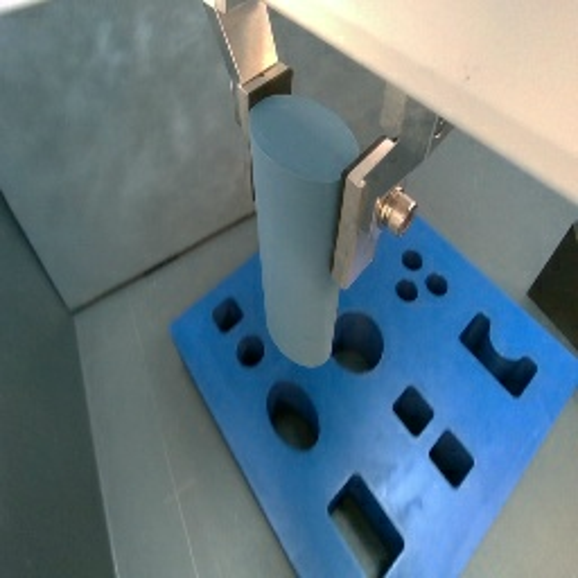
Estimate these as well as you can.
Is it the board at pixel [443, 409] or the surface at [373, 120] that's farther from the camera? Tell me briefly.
The surface at [373, 120], by depth.
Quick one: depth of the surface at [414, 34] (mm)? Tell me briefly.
The camera is 68 millimeters from the surface at [414, 34].
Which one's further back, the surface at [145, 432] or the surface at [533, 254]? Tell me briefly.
That would be the surface at [533, 254].
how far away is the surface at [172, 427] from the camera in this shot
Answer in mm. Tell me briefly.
Roughly 304 millimeters.
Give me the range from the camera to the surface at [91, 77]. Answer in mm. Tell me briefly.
The surface at [91, 77] sits about 339 millimeters away.
